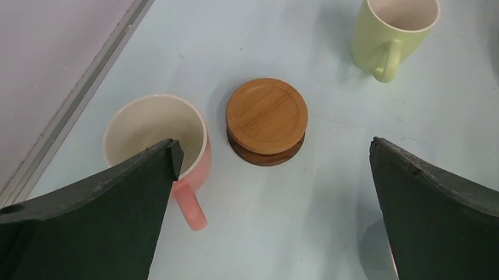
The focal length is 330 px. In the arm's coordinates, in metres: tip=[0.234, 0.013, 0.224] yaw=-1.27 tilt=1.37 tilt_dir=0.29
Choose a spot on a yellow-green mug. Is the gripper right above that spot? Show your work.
Yellow-green mug: at (399, 12)
Going straight down, the gripper lands at: (263, 227)
Gap right in the picture ~ 0.161 m
Gap up in the picture ~ 0.239 m
Picture right, in the arm's axes = (cos(yaw), sin(yaw)) = (cos(-1.27), sin(-1.27)) = (0.296, -0.955)
Picture up, in the arm's axes = (-sin(yaw), cos(yaw)) = (0.955, 0.296)
Move = gap right * picture right + gap up * picture up = 0.161 * (0.296, -0.955) + 0.239 * (0.955, 0.296) = (0.276, -0.083) m
Target = tip + move = (0.234, 0.013) + (0.276, -0.083) = (0.510, -0.070) m
Length of the move = sqrt(0.276**2 + (-0.083)**2) = 0.288 m
Lined up (within 0.02 m)? 0.288 >= 0.02, so no
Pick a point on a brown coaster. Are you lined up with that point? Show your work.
Brown coaster: at (259, 160)
Going straight down, the gripper lands at: (263, 227)
Gap right in the picture ~ -0.006 m
Gap up in the picture ~ 0.067 m
Picture right, in the arm's axes = (cos(yaw), sin(yaw)) = (cos(-1.27), sin(-1.27)) = (0.296, -0.955)
Picture up, in the arm's axes = (-sin(yaw), cos(yaw)) = (0.955, 0.296)
Move = gap right * picture right + gap up * picture up = -0.006 * (0.296, -0.955) + 0.067 * (0.955, 0.296) = (0.062, 0.026) m
Target = tip + move = (0.234, 0.013) + (0.062, 0.026) = (0.296, 0.039) m
Length of the move = sqrt(0.062**2 + 0.026**2) = 0.067 m
Lined up (within 0.02 m)? 0.067 >= 0.02, so no
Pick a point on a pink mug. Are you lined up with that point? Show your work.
Pink mug: at (152, 119)
Going straight down, the gripper lands at: (263, 227)
Gap right in the picture ~ -0.104 m
Gap up in the picture ~ 0.081 m
Picture right, in the arm's axes = (cos(yaw), sin(yaw)) = (cos(-1.27), sin(-1.27)) = (0.296, -0.955)
Picture up, in the arm's axes = (-sin(yaw), cos(yaw)) = (0.955, 0.296)
Move = gap right * picture right + gap up * picture up = -0.104 * (0.296, -0.955) + 0.081 * (0.955, 0.296) = (0.047, 0.123) m
Target = tip + move = (0.234, 0.013) + (0.047, 0.123) = (0.281, 0.136) m
Length of the move = sqrt(0.047**2 + 0.123**2) = 0.132 m
Lined up (within 0.02 m)? 0.132 >= 0.02, so no
